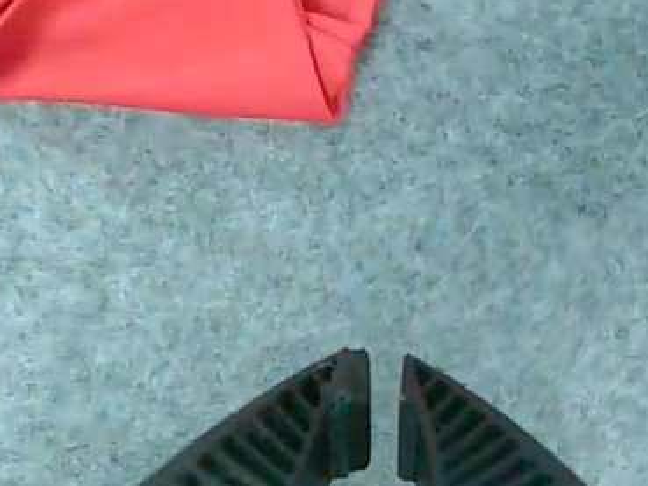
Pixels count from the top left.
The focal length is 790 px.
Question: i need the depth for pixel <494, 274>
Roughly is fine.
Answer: I'd estimate 26 cm.

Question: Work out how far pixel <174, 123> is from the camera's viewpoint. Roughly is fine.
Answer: Around 25 cm.

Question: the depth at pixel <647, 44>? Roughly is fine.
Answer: I'd estimate 25 cm.

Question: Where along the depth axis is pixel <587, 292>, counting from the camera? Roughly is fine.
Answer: Depth: 26 cm.

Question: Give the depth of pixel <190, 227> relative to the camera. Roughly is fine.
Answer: Around 26 cm.

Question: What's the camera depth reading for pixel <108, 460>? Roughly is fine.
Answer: 26 cm, roughly.

